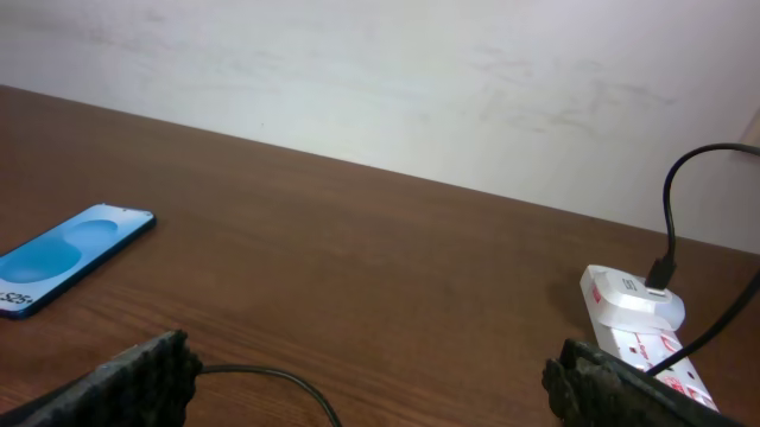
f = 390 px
lateral offset of the phone from the gripper fingers?
[A] 28.6 cm left [B] 28.6 cm right
A

From the tips of the fingers, how far forward along the approach axis is the phone?
[A] 117.7 cm [B] 37.9 cm [C] 66.8 cm [D] 21.5 cm
D

